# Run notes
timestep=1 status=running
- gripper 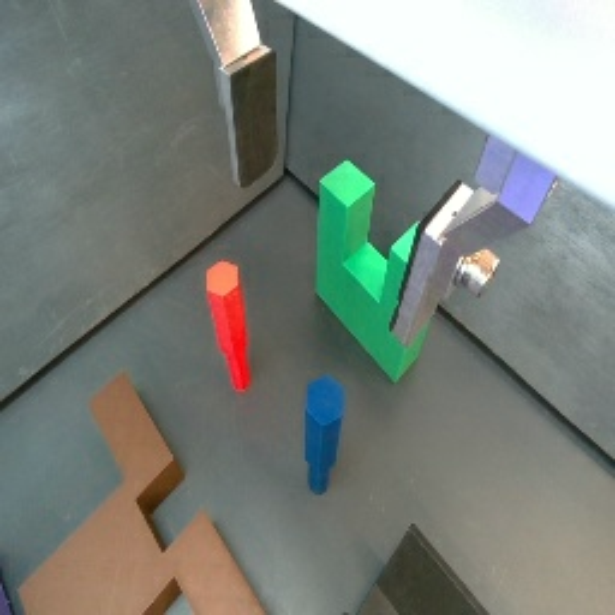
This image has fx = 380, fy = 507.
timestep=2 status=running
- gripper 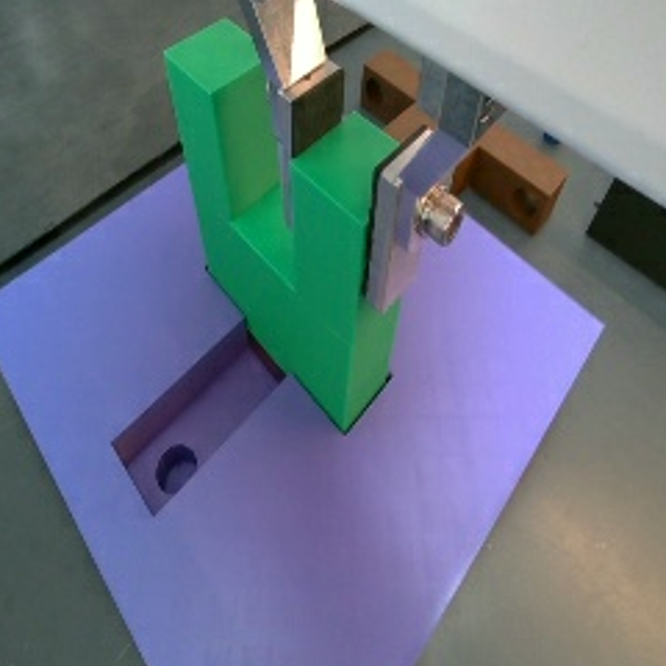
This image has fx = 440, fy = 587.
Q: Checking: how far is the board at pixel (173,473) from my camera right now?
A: 20.9 centimeters
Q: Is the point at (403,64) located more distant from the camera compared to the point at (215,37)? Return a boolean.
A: true
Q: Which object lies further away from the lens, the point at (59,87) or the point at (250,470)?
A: the point at (59,87)
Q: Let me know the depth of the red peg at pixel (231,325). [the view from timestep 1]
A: 25.2 centimeters
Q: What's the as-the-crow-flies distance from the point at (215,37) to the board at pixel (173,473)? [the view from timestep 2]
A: 14.8 centimeters
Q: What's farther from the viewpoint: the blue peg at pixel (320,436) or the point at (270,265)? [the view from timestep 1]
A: the point at (270,265)
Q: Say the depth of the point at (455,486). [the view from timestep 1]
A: 27.8 centimeters
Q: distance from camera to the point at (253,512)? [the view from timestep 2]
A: 17.3 centimeters
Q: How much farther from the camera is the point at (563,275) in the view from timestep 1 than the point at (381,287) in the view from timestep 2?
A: 16.5 centimeters
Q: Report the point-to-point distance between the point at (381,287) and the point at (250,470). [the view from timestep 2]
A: 8.7 centimeters
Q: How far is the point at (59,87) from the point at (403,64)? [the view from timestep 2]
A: 27.2 centimeters
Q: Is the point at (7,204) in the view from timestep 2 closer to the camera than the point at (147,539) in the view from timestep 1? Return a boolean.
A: false
